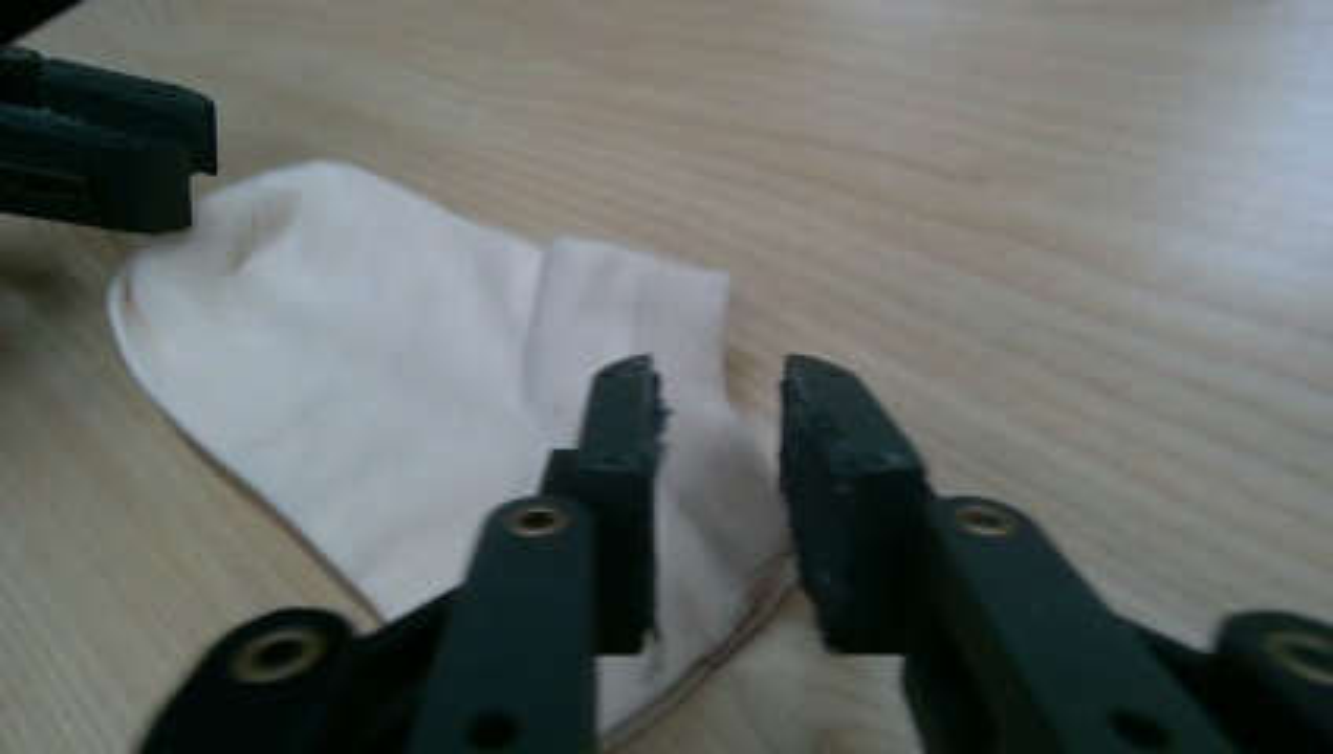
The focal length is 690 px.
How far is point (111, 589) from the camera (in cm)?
14.9
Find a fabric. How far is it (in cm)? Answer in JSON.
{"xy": [369, 344], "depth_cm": 16.3}
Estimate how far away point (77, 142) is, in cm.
15.9
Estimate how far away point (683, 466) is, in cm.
10.0
